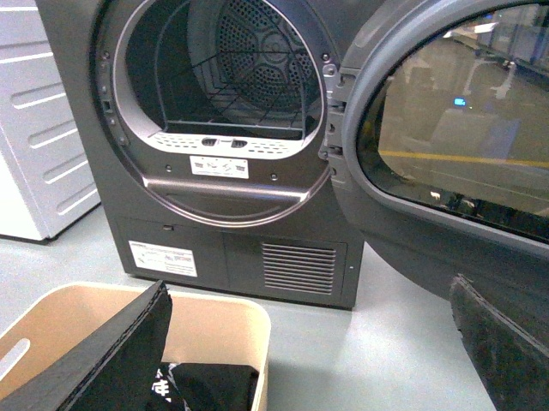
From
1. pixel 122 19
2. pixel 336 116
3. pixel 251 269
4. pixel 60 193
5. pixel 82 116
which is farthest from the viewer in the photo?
pixel 60 193

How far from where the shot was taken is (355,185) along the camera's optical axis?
0.49 m

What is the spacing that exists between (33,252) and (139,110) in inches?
24.87

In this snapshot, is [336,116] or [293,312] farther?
[293,312]

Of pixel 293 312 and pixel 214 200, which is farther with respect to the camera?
pixel 293 312

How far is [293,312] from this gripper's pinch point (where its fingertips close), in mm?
712

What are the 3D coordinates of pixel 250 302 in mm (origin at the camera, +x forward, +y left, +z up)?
(508, 37, -139)

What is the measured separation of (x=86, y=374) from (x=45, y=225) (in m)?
1.11

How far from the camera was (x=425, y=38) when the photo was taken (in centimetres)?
36.6

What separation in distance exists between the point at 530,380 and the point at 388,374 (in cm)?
65.5

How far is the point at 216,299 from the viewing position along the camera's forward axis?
51.4 centimetres

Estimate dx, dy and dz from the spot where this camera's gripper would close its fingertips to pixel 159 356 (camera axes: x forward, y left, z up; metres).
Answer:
(0.003, 0.043, -0.022)

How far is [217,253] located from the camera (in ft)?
2.45

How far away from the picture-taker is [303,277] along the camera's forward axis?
73.7 centimetres

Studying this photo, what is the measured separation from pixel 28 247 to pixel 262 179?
81.5 cm

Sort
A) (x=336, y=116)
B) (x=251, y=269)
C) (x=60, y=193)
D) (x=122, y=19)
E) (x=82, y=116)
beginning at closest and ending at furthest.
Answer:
(x=336, y=116) < (x=122, y=19) < (x=82, y=116) < (x=251, y=269) < (x=60, y=193)

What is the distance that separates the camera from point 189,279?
813 millimetres

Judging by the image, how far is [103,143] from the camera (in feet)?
2.17

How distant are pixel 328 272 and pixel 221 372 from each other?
0.29m

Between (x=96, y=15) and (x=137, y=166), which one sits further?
(x=137, y=166)

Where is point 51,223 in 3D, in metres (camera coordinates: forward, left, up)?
(0.994, 0.657, -0.039)

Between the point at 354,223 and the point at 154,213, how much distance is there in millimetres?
419

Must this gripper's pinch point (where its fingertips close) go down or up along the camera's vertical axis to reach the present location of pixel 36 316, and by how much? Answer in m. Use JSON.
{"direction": "down", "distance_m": 0.133}

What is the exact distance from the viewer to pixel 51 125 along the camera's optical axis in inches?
36.55

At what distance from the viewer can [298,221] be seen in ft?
2.16

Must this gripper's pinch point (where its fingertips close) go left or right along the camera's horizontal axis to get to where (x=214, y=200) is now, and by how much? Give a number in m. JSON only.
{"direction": "left", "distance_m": 0.129}

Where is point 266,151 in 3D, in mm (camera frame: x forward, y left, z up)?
(626, 16, 106)
